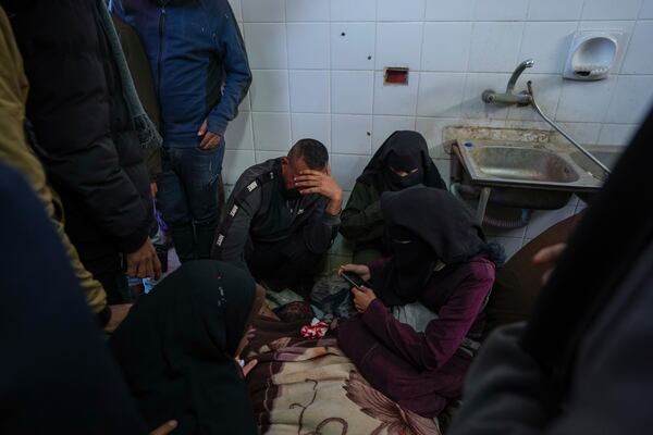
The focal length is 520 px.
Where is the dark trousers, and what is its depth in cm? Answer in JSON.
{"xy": [191, 198], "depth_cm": 258.2}
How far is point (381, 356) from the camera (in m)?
1.753
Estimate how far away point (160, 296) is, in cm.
147.7
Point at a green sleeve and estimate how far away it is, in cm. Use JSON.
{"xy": [362, 214], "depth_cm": 251.7}
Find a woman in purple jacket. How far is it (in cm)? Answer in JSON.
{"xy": [420, 301], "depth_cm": 187.5}
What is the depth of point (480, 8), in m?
2.301
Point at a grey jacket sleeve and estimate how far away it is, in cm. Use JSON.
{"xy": [236, 226], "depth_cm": 217.5}
